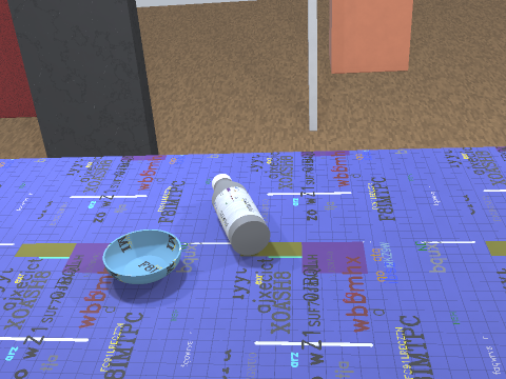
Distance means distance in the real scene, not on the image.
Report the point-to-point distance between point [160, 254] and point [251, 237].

4.8 inches

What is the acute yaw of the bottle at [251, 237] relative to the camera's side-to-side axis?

73°

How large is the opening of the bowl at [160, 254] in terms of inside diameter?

3.7 inches

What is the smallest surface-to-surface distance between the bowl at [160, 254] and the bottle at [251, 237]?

2.4 inches

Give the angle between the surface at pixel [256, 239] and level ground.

90°

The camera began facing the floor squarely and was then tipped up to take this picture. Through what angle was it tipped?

60°

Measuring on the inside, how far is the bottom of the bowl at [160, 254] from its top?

1.0 inches

